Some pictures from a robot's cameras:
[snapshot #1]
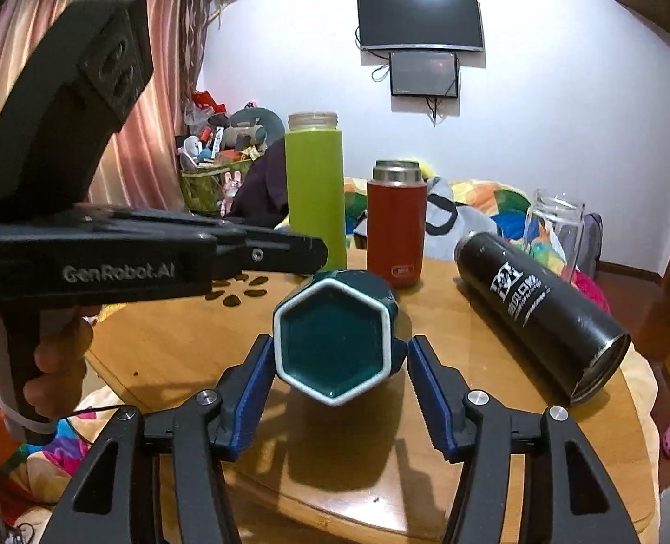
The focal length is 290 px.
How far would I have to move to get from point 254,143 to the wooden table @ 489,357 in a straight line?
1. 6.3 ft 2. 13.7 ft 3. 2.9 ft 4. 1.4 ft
1.
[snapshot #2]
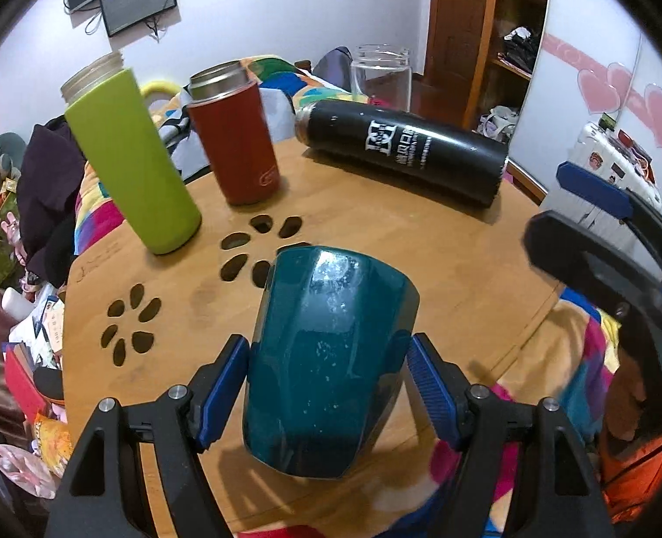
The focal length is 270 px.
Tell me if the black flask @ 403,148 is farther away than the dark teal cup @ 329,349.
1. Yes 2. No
1.
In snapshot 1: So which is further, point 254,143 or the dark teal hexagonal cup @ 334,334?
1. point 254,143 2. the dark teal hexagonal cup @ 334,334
1.
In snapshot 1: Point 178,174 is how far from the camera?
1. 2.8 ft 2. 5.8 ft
2.
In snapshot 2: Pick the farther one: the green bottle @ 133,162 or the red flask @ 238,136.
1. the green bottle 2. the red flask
2.
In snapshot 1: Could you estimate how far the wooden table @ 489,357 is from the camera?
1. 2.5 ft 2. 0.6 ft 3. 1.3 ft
2.
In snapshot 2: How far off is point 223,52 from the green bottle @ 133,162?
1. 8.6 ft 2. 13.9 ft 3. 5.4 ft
3.
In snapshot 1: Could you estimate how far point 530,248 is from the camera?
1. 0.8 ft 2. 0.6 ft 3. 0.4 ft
1.
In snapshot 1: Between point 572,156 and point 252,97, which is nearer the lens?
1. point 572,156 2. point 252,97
1.
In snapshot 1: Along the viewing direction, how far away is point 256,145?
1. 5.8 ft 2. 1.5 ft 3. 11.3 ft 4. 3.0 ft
1.
